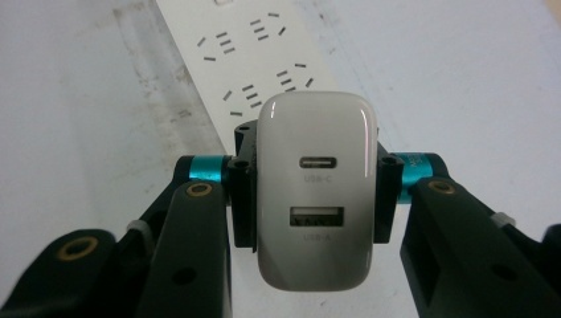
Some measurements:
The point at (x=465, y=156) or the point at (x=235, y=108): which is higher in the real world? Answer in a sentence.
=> The point at (x=235, y=108) is higher.
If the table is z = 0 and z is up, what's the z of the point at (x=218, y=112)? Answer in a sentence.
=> Its height is 29 mm.
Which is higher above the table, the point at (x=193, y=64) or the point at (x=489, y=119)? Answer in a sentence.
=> The point at (x=193, y=64) is higher.
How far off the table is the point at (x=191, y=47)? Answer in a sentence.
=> It's 29 mm up.
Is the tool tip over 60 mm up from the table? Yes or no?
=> yes
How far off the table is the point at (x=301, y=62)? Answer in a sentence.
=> It's 29 mm up.
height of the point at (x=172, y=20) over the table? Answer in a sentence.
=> Its height is 29 mm.
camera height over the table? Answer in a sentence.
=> It's 207 mm up.
